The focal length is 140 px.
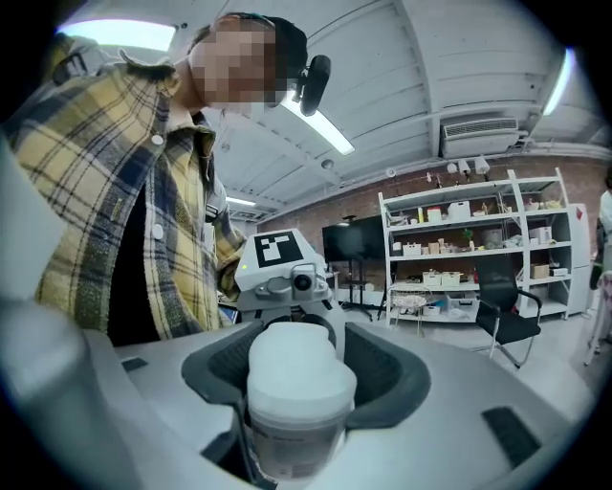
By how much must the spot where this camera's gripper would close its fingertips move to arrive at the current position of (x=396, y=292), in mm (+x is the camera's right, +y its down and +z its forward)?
(1319, 538, 1749)

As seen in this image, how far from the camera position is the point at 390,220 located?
2.017m

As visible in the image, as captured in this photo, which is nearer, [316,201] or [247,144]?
[247,144]

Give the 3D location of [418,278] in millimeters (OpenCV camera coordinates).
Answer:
(1746, 425, 1893)

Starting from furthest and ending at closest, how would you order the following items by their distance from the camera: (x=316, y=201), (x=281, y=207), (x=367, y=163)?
1. (x=281, y=207)
2. (x=316, y=201)
3. (x=367, y=163)

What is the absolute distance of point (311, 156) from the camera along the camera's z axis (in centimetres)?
233.7

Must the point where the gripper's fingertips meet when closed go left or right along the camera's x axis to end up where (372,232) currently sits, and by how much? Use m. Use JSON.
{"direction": "right", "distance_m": 1.109}

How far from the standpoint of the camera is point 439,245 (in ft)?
5.036

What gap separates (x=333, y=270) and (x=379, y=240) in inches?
49.69

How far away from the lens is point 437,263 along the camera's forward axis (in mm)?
1802

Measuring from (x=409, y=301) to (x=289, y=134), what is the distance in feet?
9.196

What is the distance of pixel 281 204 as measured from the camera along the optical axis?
441.6 centimetres

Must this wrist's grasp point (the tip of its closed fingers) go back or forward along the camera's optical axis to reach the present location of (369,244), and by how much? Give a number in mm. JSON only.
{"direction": "forward", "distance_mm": 2190}

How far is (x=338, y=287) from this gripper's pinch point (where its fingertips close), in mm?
3204

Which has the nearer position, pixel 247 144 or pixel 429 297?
pixel 429 297

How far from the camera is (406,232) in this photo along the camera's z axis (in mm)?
2043

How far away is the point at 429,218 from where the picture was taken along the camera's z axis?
1.567 m

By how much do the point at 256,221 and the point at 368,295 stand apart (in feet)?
15.093

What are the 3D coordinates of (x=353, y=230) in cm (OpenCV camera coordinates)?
(84.4, -37.7, 247.3)

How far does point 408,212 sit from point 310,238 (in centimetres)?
229.3

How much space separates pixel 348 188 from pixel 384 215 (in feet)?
4.219

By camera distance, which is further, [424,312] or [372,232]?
[372,232]

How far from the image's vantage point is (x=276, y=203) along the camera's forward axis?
14.003 feet

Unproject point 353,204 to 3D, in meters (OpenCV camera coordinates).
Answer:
(1.004, -0.994, 2.883)

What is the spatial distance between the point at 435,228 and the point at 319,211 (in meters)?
2.462

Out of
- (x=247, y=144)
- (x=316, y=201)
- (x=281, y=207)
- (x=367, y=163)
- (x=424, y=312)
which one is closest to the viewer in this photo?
(x=424, y=312)

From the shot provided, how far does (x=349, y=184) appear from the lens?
288.0 cm
